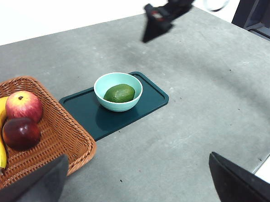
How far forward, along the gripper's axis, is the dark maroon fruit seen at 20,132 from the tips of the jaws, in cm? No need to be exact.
I'd say 24 cm.
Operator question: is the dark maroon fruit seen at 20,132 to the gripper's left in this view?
yes
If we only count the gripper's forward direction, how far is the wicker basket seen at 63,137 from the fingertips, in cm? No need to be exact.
Roughly 28 cm ahead of the tips.
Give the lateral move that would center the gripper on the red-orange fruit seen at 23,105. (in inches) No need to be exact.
That's 9 in to the left.
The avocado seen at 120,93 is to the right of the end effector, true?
no
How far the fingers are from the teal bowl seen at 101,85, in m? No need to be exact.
0.43 m away.
